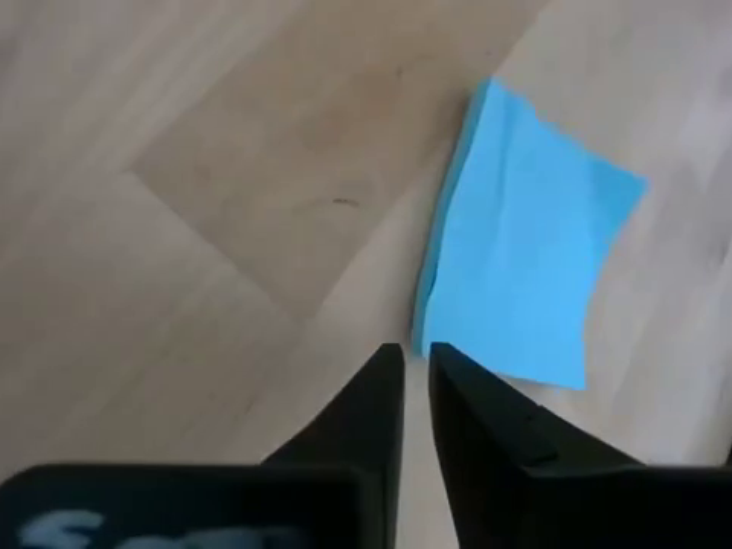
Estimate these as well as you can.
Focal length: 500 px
Check if the spot at pixel column 203, row 258 is closer to camera than the spot at pixel column 589, row 441. Return a boolean. Answer: False
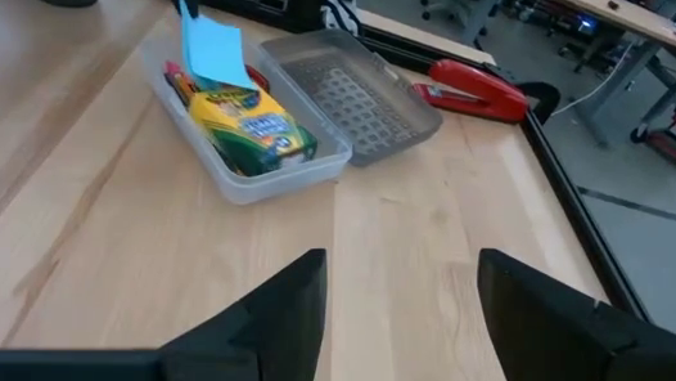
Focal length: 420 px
Check if the spot at pixel column 668, row 68 is closer to camera than the spot at pixel column 172, row 327. Return a boolean. Answer: False
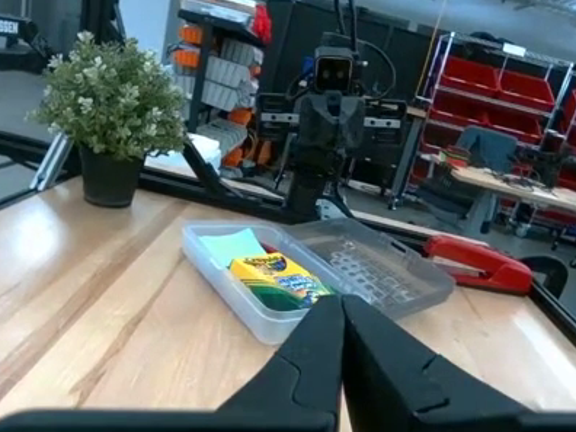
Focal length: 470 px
Check if the spot at pixel column 422, row 309 is closer to camera than the spot at pixel column 255, row 211. Return a boolean. Answer: True
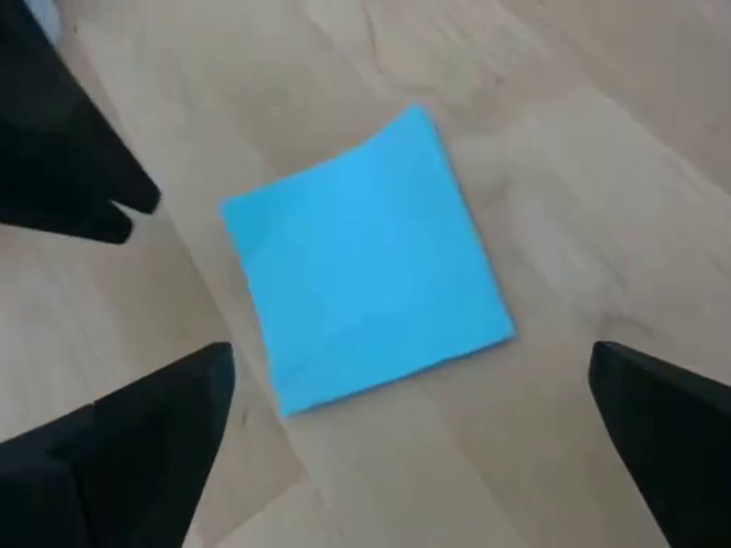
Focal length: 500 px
Check if the spot at pixel column 453, row 37 is closer to camera than the spot at pixel column 708, row 385. Return a boolean. Answer: False
